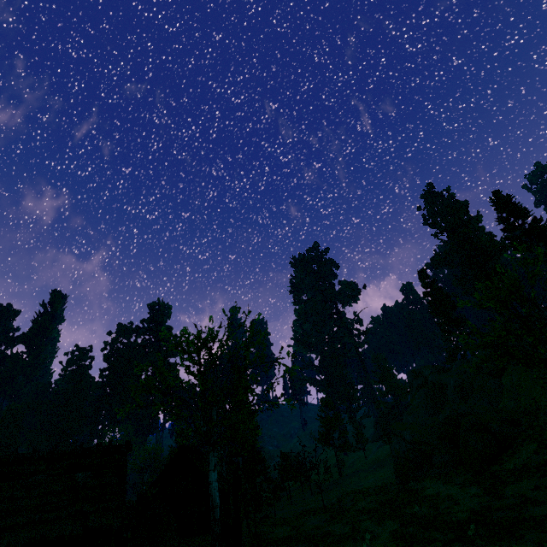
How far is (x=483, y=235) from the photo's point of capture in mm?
56781

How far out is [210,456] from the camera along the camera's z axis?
65.9 ft

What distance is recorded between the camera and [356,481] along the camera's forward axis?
119ft

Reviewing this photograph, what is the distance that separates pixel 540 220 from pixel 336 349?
53412 mm

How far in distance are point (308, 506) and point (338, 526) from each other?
784 inches

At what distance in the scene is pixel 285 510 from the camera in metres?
34.0

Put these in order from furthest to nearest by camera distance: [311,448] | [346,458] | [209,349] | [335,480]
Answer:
[311,448] → [346,458] → [335,480] → [209,349]

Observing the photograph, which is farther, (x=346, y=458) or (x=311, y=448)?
(x=311, y=448)

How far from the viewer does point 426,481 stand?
80.6 feet

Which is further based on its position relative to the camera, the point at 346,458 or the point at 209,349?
the point at 346,458

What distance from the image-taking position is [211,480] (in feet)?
63.1

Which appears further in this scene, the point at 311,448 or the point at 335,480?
the point at 311,448

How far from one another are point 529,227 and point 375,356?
42.0 m

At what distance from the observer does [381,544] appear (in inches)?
500

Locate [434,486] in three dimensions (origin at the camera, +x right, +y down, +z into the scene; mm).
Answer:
(13226, 17506, 22453)

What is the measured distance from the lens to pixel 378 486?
29.0 meters

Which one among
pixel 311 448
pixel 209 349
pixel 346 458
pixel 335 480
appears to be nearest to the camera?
pixel 209 349

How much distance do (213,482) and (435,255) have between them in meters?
65.7

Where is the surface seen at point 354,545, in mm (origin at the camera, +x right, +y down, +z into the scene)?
(3971, 13382, 13445)

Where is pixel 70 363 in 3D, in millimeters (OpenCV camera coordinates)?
(-51953, 23078, 70000)

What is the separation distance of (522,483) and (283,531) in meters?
19.0

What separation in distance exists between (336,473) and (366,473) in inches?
902

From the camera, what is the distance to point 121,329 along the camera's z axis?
259 ft
